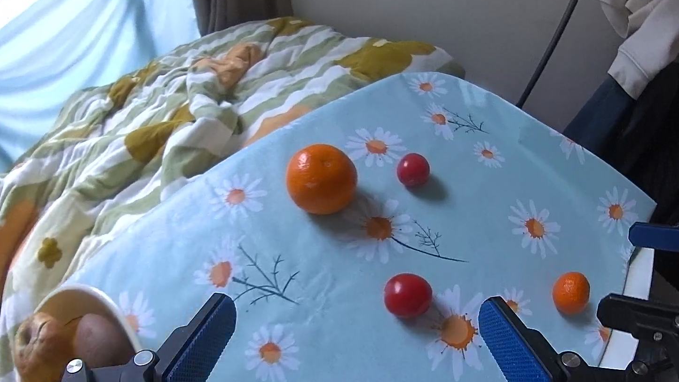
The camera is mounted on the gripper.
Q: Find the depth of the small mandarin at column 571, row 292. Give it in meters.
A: About 0.178 m
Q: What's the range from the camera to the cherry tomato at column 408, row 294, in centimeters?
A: About 18.0 cm
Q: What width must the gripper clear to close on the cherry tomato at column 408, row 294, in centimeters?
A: About 3.3 cm
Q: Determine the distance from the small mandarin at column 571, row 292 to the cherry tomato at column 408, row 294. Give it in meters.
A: About 0.136 m
